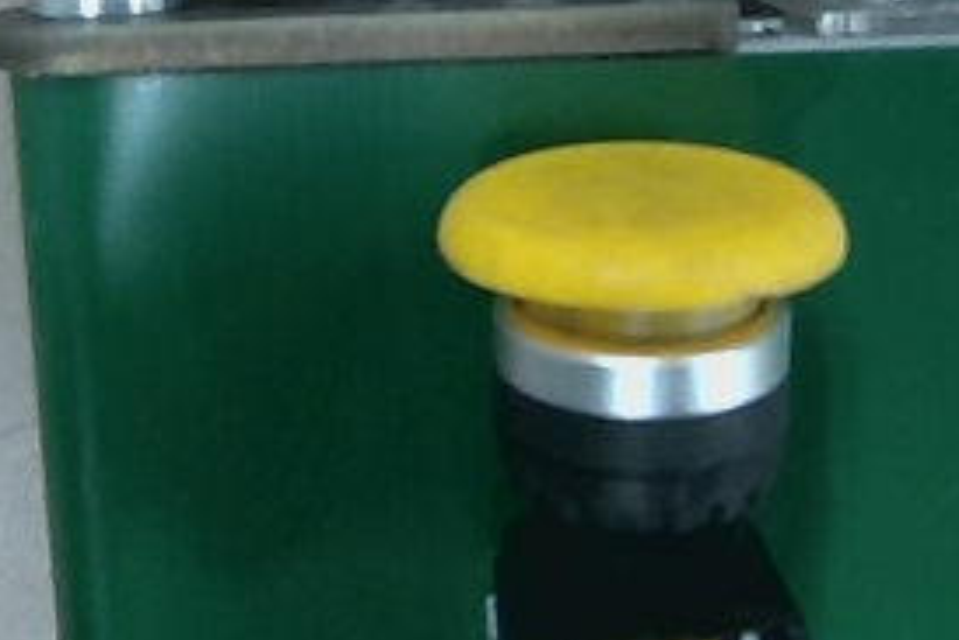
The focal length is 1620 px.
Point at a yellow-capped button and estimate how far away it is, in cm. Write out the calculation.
Position in the image: (579, 229)
Endpoints: (439, 227), (845, 227)
Size in pixels = 845 - 439 = 406 px
Physical size ≈ 4.3 cm
Distance from the camera = focal length · physical size / size in pixels = 1620 · 4.3 / 406 = 17.2 cm
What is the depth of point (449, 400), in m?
0.182
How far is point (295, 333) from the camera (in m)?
0.180
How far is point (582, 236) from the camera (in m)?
0.162
